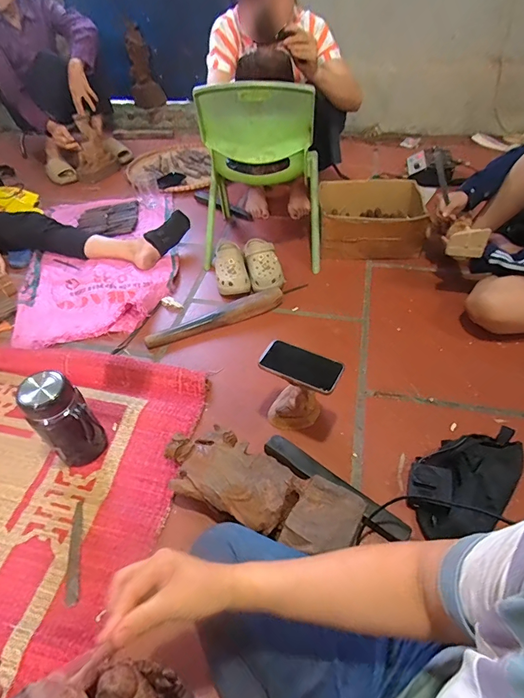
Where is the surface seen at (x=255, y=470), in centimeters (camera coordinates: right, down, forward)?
(-1.2, 21.7, 67.9)

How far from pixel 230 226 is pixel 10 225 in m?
0.725

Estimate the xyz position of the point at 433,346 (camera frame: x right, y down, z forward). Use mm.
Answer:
(422, -5, 943)

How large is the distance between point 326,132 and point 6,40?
139.2 cm

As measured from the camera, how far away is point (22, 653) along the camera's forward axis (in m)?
0.576

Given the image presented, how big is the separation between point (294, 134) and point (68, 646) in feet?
3.666

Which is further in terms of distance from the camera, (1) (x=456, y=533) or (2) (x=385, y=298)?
(2) (x=385, y=298)

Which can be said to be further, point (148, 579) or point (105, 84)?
point (105, 84)

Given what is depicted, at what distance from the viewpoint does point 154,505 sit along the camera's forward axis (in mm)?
731

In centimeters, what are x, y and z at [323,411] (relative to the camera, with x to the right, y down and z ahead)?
(13.9, 14.2, 86.1)

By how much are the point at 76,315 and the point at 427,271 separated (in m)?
1.036

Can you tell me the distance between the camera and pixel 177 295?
3.815 ft

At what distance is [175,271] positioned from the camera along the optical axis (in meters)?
1.180

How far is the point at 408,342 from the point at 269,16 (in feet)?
2.689

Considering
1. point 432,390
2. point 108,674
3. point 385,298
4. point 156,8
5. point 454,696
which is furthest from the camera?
point 156,8

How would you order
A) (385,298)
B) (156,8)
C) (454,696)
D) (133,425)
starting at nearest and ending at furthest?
(454,696)
(133,425)
(385,298)
(156,8)

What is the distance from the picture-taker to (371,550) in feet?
1.253

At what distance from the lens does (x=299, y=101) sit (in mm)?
889

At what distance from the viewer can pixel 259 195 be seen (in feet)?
4.741

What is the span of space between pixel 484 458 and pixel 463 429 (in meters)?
0.116

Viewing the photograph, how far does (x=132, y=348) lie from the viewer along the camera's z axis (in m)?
1.002

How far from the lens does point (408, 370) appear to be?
0.962m

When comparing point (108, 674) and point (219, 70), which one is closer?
point (108, 674)
